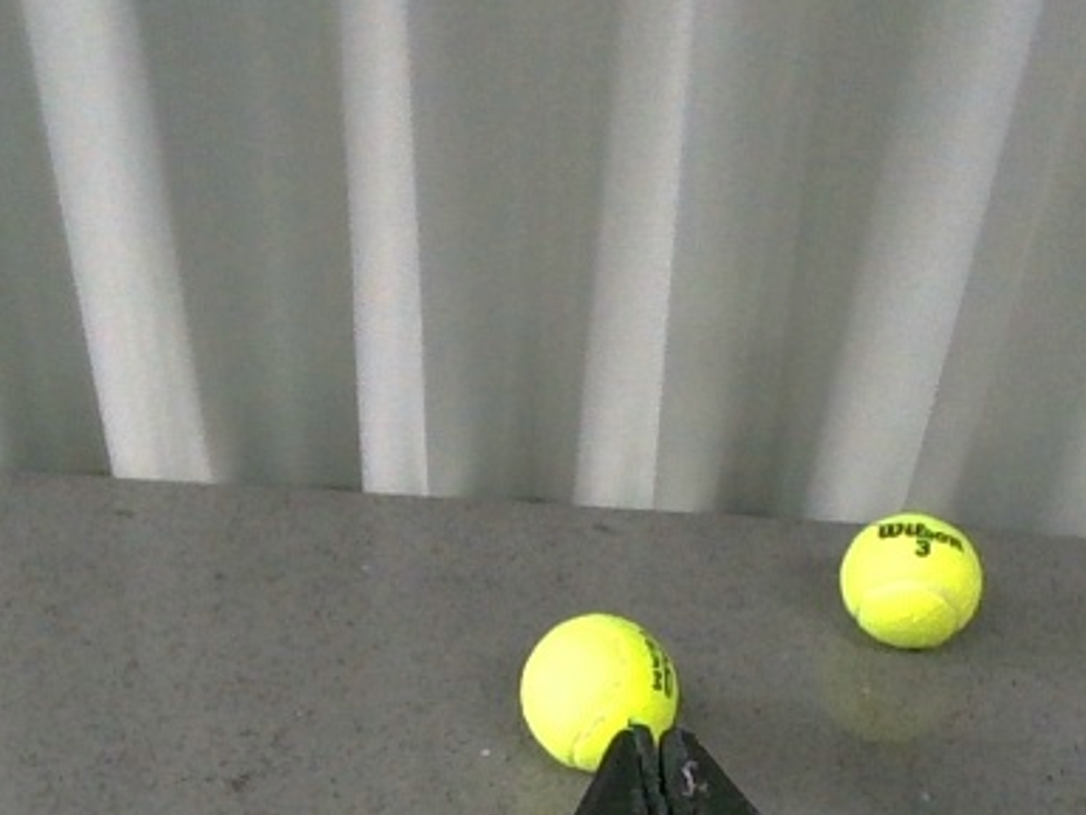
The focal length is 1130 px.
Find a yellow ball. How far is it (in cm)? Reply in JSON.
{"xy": [909, 564], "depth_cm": 55.7}
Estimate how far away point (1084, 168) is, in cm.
59.0
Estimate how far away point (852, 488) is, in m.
0.688
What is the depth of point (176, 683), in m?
0.527
